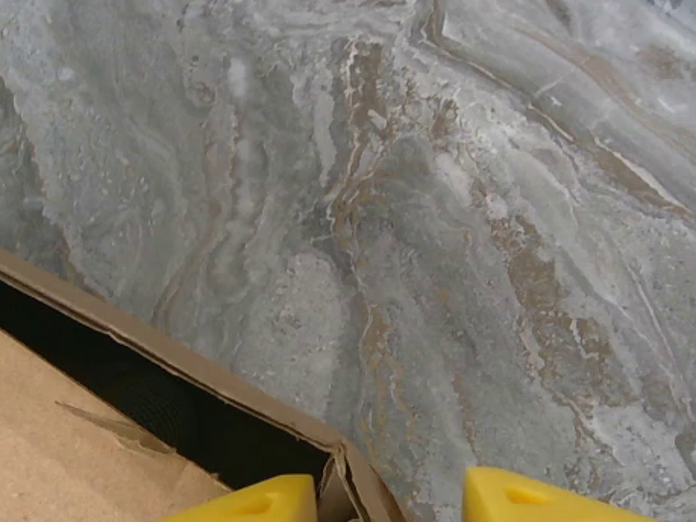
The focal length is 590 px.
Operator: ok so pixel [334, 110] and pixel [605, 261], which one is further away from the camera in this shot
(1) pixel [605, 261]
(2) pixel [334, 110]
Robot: (2)
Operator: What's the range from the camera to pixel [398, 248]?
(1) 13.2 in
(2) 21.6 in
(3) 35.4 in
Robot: (1)
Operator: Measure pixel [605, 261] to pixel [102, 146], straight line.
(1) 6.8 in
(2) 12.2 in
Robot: (2)
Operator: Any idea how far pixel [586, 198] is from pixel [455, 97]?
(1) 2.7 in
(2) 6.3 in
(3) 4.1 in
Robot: (3)
